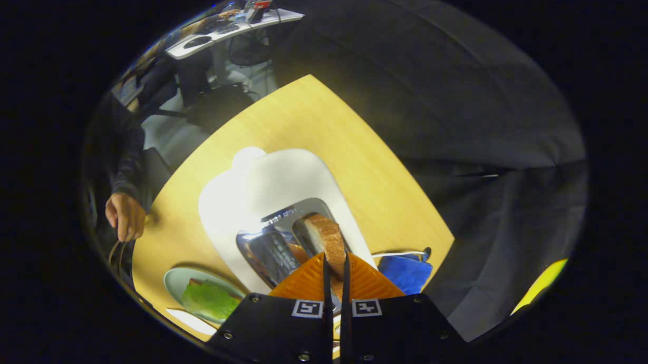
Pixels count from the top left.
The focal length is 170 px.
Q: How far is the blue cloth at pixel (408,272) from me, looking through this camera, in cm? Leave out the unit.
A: 31.3
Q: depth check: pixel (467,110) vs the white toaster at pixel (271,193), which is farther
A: pixel (467,110)
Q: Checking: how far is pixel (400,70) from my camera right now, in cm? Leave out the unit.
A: 44.9
